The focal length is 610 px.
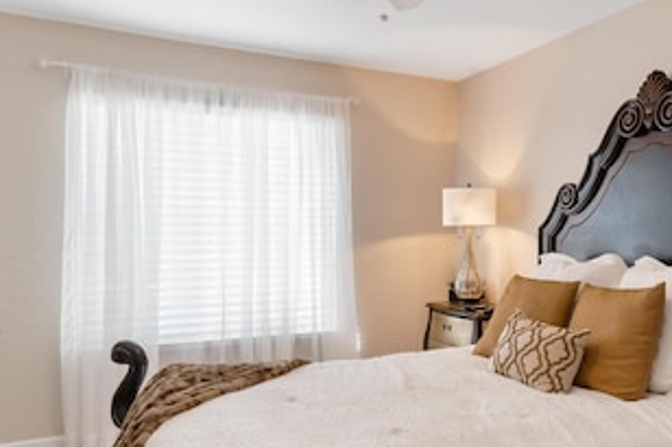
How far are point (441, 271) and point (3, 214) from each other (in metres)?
2.82

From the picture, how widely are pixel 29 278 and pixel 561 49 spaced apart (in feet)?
11.1

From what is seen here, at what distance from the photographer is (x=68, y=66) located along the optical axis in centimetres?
391

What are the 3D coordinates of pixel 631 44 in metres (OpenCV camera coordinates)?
(1.54, -0.93, 3.02)

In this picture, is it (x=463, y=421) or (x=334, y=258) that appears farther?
(x=334, y=258)

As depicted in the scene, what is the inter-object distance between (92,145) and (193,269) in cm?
91

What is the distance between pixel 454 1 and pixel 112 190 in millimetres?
2248

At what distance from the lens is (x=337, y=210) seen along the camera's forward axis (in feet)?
14.3

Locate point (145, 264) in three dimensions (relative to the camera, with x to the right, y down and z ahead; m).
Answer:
(-1.10, 0.26, 3.93)

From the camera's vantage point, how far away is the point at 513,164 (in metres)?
4.03

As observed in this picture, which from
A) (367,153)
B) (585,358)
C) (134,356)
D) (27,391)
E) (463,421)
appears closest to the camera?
(463,421)

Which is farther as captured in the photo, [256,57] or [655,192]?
[256,57]

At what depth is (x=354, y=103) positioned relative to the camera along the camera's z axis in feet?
14.7

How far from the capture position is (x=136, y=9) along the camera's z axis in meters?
3.64

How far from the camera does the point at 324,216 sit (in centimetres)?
433

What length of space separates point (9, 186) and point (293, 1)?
6.30ft

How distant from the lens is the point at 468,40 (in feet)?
12.3

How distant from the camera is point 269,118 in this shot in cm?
425

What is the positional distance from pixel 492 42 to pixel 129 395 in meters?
2.81

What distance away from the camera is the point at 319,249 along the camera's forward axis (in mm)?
4323

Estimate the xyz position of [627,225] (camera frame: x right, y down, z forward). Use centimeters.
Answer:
(145, 1, 285)

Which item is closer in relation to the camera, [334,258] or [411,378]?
[411,378]

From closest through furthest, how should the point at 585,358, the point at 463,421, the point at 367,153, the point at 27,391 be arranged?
the point at 463,421 → the point at 585,358 → the point at 27,391 → the point at 367,153
